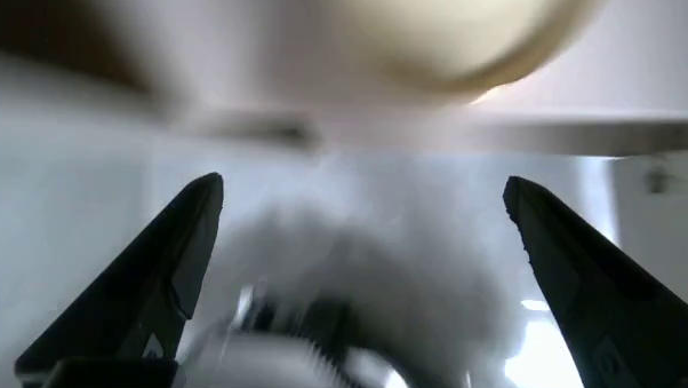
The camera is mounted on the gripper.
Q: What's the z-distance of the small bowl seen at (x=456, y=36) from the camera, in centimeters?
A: about 23.1 cm
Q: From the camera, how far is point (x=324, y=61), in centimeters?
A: about 25.5 cm
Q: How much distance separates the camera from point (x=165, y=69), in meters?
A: about 0.286 m
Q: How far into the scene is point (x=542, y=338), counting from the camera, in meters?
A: about 0.626 m
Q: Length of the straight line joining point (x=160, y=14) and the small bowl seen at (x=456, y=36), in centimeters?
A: about 21.5 cm
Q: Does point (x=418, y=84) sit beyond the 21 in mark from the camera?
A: no
